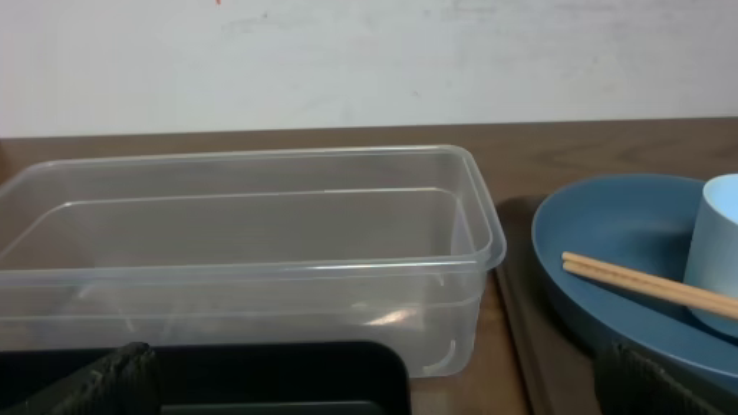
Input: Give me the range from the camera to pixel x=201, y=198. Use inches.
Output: 13.9
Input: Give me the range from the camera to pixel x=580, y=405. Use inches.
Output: 10.3
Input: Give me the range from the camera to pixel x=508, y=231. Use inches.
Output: 15.9
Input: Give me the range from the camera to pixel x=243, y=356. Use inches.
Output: 10.2
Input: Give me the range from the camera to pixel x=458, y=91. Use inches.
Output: 23.1
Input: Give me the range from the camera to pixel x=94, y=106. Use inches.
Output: 24.5
